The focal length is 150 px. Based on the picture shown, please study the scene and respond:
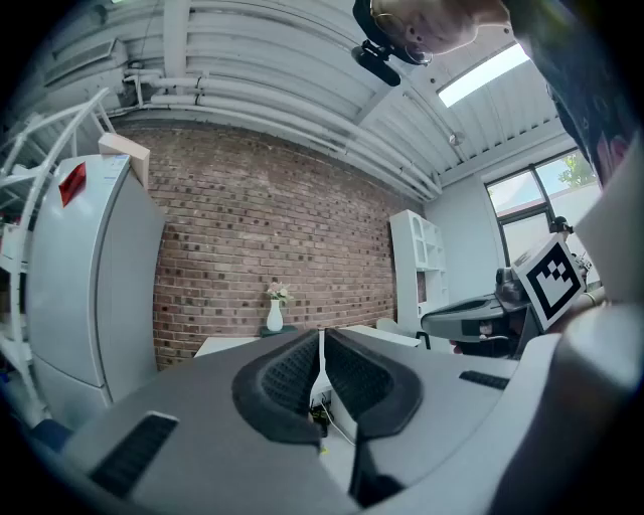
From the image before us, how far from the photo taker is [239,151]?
1147 millimetres

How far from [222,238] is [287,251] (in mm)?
494

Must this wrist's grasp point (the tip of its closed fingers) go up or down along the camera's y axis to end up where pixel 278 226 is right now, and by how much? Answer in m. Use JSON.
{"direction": "up", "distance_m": 0.286}

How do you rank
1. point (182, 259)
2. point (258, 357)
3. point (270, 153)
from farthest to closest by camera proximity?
point (270, 153)
point (182, 259)
point (258, 357)

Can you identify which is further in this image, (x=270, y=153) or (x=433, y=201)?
(x=433, y=201)

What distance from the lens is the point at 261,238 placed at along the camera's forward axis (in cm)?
111.3

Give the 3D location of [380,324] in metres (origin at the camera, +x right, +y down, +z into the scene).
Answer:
(0.571, 0.675, 1.356)

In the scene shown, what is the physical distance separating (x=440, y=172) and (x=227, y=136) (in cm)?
352.3

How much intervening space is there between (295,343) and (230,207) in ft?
4.096

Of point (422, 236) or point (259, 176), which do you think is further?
point (422, 236)

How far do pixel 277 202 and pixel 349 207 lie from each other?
2.645 ft

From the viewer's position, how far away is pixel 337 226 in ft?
4.922

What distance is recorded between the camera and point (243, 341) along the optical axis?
2.745 feet

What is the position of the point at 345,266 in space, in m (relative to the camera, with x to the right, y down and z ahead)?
(0.225, 0.103, 1.449)

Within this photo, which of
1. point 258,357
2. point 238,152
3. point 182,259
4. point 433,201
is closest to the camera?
point 258,357

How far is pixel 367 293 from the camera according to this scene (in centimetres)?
152.3

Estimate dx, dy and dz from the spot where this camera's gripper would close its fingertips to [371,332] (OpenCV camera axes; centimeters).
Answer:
(38.3, 55.7, 98.5)

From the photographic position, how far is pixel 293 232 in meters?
1.254

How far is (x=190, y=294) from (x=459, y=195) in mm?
3836

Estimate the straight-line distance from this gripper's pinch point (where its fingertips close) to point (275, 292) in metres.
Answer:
0.904

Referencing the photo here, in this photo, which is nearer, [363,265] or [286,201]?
[286,201]

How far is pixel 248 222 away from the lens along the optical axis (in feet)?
3.556

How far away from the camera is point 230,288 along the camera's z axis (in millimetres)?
942

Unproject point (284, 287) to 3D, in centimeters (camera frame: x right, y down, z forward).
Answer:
(-25.3, 21.3, 98.6)

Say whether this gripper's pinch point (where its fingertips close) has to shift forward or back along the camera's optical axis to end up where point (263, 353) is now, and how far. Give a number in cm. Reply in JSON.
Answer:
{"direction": "back", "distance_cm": 4.5}

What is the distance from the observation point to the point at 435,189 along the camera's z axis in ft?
7.188

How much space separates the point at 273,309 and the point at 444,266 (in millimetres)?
2609
